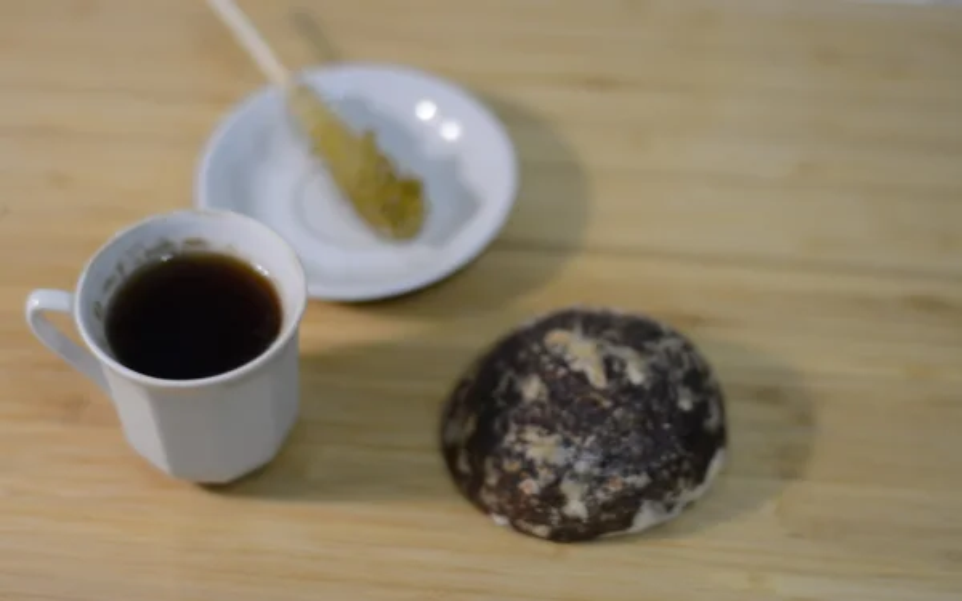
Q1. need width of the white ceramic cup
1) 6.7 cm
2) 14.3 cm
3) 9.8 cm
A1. 1) 6.7 cm

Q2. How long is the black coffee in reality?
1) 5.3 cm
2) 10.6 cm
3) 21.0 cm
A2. 1) 5.3 cm

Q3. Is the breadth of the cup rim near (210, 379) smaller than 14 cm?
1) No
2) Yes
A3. 2) Yes

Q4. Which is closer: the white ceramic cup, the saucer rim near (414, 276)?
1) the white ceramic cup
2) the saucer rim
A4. 1) the white ceramic cup

